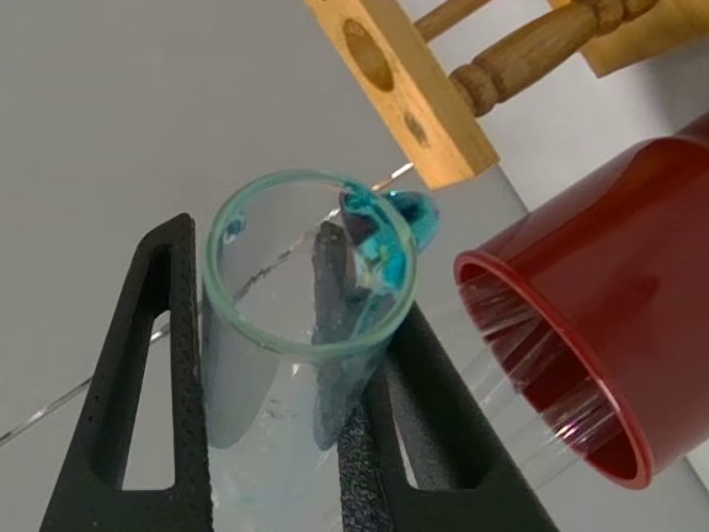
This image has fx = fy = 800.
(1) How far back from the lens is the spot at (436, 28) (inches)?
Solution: 9.9in
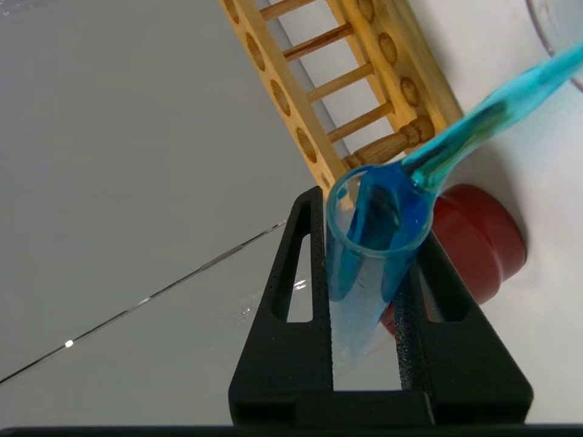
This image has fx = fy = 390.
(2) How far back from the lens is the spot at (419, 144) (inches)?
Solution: 9.3in
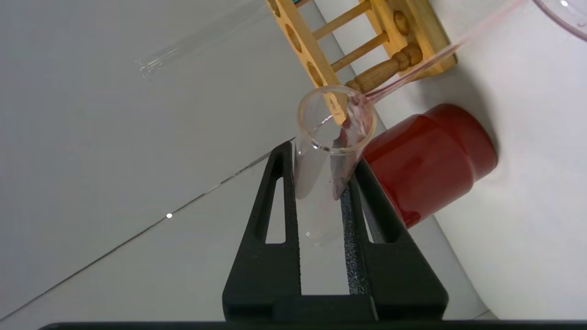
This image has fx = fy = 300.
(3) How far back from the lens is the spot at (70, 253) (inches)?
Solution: 16.5in
